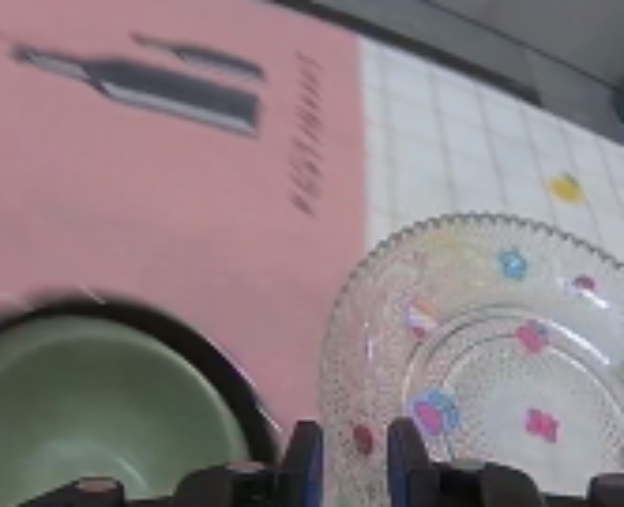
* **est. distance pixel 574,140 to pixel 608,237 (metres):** 0.122
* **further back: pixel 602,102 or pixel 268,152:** pixel 602,102
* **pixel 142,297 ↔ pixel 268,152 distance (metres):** 0.145
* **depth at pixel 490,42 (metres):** 1.561
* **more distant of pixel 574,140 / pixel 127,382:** pixel 574,140
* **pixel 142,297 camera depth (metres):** 0.348
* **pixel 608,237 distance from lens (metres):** 0.549
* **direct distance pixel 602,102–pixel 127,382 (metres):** 1.676
